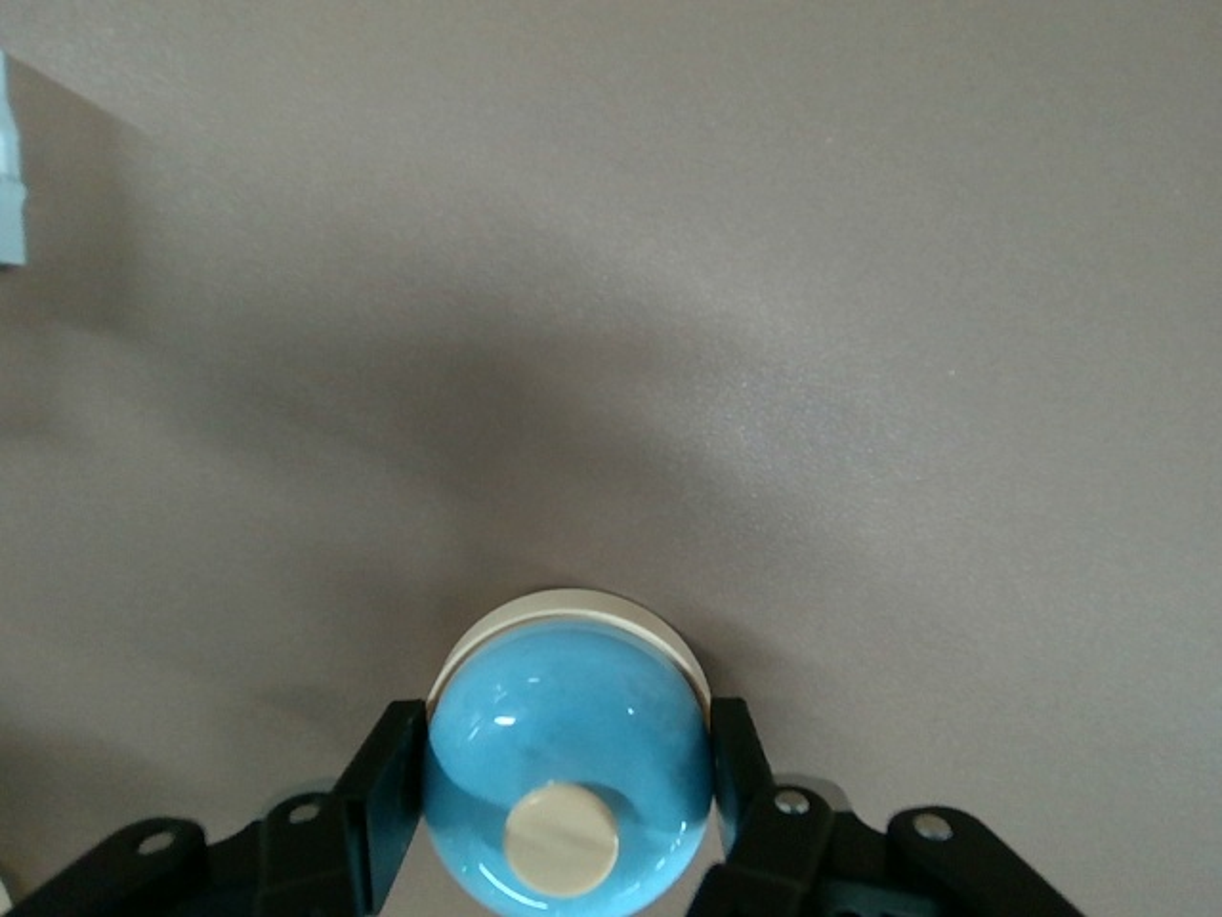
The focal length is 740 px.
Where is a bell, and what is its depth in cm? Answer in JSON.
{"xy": [573, 726], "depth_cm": 12.8}
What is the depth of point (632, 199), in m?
0.152
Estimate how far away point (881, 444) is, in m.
0.159
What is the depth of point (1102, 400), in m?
0.159
